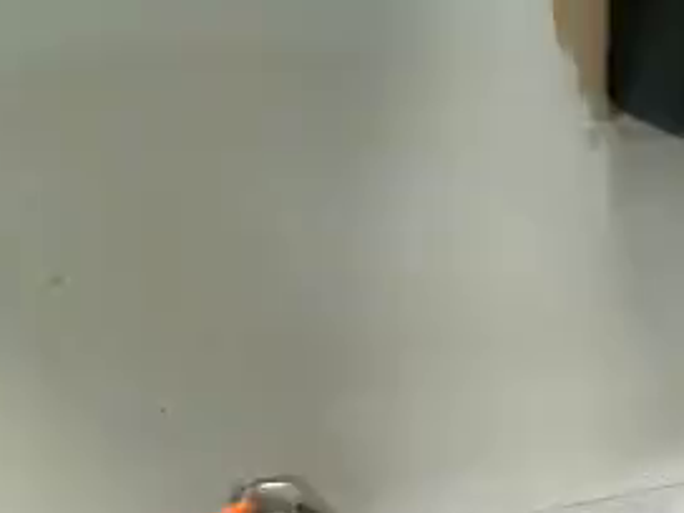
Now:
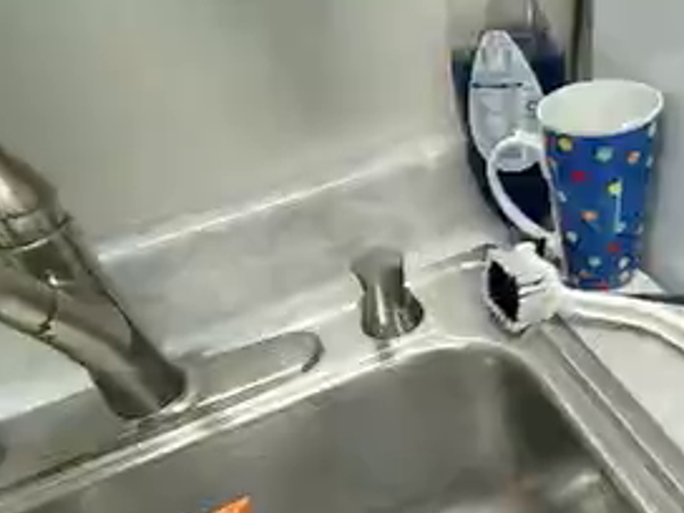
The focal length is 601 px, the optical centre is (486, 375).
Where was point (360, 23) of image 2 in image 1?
out of view
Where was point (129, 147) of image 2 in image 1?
[459, 460]
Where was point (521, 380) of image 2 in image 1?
out of view
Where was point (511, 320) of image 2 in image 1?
out of view
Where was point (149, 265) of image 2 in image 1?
out of view
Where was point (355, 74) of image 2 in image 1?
out of view
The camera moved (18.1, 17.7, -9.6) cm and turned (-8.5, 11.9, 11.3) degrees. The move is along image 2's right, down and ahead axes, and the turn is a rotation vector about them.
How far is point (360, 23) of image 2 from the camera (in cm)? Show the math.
In image 1: out of view, so can't triangulate
Depth by eye ≈ 46.0 cm
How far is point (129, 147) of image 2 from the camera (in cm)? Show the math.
In image 1: (459, 460)
Lens distortion: small
Corrected for the turn = (459, 460) rotated by (8.5, -11.9, -11.3) degrees = (341, 388)
Parallax in y = 388 - 147 = 241 px
Pixels from centre = 388 - 375 = 13 px
Depth = (focal length * move down - pixels from centre * move ahead) / parallax = (601 * 17.7 - 13 * (-9.6)) / 241 = (10637.7 - (-124.8)) / 241 = 10762.5 / 241 = 44.7 cm
